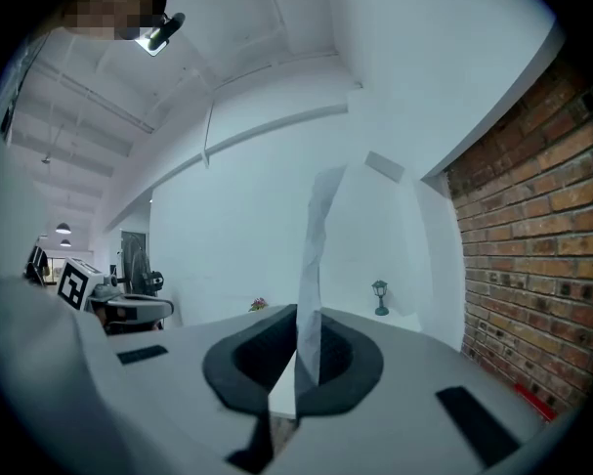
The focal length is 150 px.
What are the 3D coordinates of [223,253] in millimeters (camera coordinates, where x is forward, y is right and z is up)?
(1018, -535, -119)

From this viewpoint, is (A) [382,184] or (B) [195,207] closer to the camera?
(A) [382,184]

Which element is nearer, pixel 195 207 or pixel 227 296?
pixel 227 296

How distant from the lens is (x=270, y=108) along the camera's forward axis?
97.4 centimetres

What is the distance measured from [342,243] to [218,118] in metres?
1.604

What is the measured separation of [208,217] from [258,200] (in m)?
0.463

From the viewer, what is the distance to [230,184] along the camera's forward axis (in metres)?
1.059

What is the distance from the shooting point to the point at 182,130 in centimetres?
127.1

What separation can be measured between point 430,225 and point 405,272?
0.297m

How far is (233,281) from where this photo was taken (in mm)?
978

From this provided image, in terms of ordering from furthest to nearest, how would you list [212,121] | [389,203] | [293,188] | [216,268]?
[212,121] → [216,268] → [293,188] → [389,203]

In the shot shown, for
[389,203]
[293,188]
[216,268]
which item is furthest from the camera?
[216,268]

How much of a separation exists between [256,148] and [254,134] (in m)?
0.145

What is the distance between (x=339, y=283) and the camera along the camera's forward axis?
80.9 cm

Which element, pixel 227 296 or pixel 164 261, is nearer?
pixel 227 296

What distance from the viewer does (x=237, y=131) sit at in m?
1.025

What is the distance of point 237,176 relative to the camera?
41.23 inches

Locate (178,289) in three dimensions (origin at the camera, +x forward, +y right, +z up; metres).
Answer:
(1.133, -1.102, -0.490)

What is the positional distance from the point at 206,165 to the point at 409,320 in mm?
1741

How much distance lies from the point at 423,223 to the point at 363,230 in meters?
0.320

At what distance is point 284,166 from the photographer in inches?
37.89

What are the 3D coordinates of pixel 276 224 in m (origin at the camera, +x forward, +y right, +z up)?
(0.937, -0.125, 0.084)

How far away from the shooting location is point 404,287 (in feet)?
2.336
